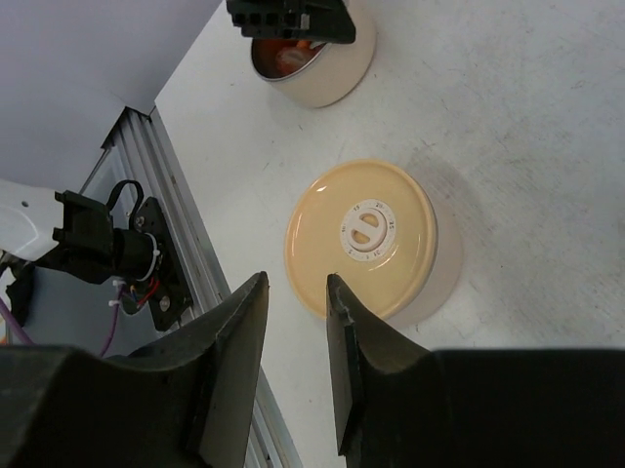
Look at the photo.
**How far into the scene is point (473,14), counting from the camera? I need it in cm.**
~31.8cm

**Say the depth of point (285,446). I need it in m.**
~0.345m

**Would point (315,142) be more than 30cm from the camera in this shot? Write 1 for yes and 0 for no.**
1

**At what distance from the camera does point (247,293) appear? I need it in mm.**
~118mm

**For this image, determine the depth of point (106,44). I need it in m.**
~0.594m

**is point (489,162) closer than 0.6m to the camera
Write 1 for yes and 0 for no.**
1

